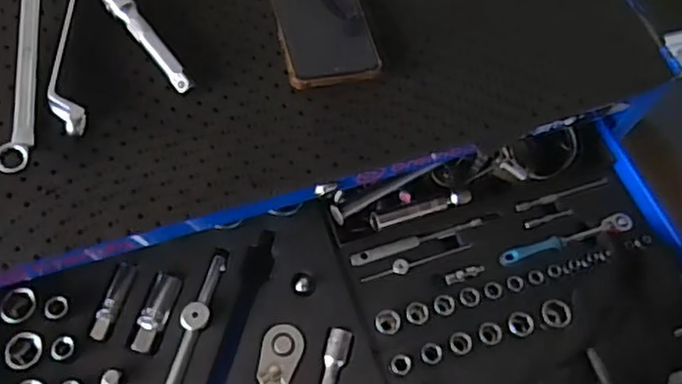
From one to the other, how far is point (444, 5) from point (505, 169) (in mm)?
164

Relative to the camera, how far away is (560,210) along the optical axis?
618 millimetres

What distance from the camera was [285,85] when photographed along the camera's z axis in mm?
549

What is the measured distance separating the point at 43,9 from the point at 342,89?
27.2 centimetres

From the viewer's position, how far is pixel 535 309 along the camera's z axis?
55.9 centimetres

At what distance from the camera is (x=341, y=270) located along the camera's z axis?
1.858ft

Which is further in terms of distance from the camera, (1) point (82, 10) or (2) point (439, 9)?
(2) point (439, 9)

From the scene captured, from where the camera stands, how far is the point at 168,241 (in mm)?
558

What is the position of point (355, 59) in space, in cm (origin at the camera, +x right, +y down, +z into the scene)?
(1.2, -11.3, 55.2)

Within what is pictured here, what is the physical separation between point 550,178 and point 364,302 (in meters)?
0.211

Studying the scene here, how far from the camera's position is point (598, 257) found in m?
0.586

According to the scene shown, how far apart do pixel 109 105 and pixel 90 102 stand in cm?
1.5

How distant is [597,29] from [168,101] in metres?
0.387

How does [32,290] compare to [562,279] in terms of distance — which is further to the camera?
[562,279]

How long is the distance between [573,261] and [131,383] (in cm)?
38.3

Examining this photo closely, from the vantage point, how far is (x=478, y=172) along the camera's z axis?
0.619 meters

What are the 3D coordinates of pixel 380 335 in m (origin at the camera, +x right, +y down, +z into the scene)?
(0.032, 0.116, 0.546)

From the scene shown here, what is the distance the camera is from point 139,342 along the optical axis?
1.711ft

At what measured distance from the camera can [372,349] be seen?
541 millimetres

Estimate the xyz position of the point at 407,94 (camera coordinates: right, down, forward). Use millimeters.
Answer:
(56, -83, 558)

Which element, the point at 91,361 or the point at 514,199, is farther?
the point at 514,199
